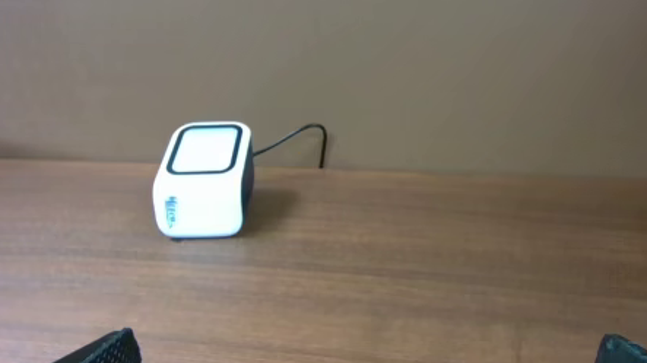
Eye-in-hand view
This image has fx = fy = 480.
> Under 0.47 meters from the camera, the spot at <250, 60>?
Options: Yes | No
No
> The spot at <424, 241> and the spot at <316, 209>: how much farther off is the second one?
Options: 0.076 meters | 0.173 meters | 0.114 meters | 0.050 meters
0.076 meters
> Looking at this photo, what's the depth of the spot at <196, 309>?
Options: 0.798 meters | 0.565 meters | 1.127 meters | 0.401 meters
0.401 meters
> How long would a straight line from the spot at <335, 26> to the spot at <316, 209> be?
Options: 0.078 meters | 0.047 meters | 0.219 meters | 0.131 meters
0.219 meters
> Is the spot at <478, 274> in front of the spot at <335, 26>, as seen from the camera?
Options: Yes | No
Yes
